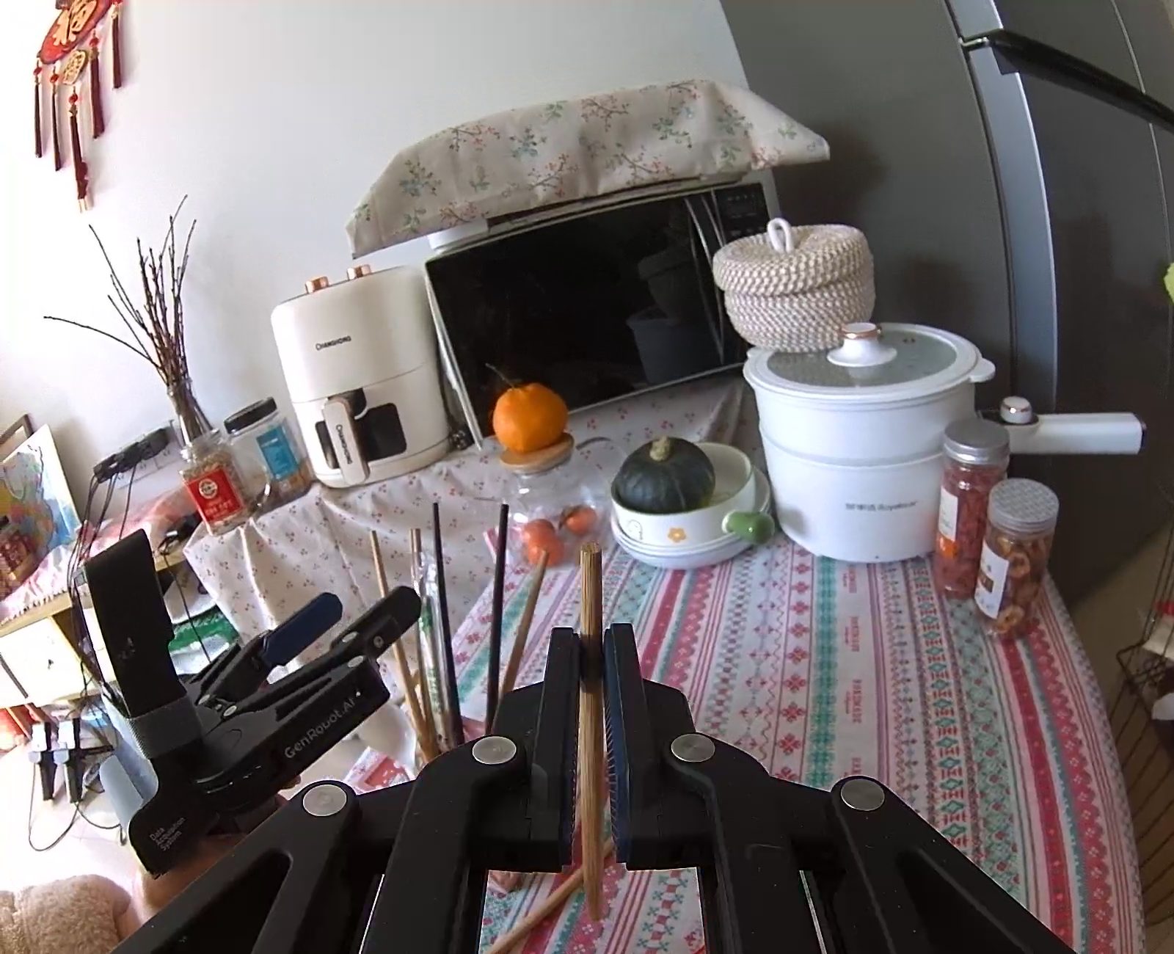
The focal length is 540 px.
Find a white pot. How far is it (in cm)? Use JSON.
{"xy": [853, 419], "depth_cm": 39.8}
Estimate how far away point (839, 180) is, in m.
0.691
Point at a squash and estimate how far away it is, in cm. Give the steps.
Position in the image: (670, 475)
Opposite edges: (616, 475), (715, 475)
Span in the image = 715 - 616 = 99 px
Actual span ≈ 10.2 cm
Depth = focal length · actual span / span in the image = 540 · 10.2 / 99 = 55.6 cm
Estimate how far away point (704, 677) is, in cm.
42.0
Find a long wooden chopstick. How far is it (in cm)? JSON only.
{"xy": [413, 704], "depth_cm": 29.4}
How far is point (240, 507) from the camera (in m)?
0.725
